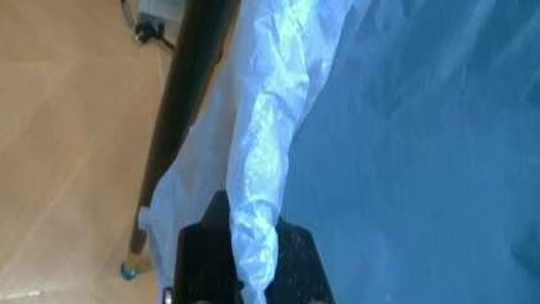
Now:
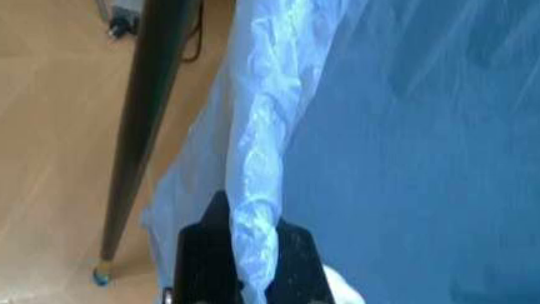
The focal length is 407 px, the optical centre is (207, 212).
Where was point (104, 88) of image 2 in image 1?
[130, 90]
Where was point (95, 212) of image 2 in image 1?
[122, 209]
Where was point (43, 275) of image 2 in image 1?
[72, 269]
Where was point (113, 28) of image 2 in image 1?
[138, 33]
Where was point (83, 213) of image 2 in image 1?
[110, 210]
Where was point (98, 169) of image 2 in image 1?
[124, 168]
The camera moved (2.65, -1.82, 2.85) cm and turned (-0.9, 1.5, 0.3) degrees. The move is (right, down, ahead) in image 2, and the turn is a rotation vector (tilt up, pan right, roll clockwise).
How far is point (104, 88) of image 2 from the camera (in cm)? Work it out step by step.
In image 1: (130, 90)
Lens distortion: small, but non-square pixels can throw off triangulation
Estimated depth ≈ 92.6 cm
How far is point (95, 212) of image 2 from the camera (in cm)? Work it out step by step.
In image 1: (122, 209)
Lens distortion: small
Without the rotation = (122, 209) rotated by (0.9, -1.5, -0.3) degrees = (111, 203)
Disparity in x = 111 − 95 = 16 px
Pixels from centre = 111 − 207 = -96 px
Depth = (focal length × move right − pixels from centre × move ahead) / disparity = (407 × 2.65 − (-96) × 2.85) / 16 = (1078.55 − (-273.6)) / 16 = 1352.15 / 16 = 84.5 cm
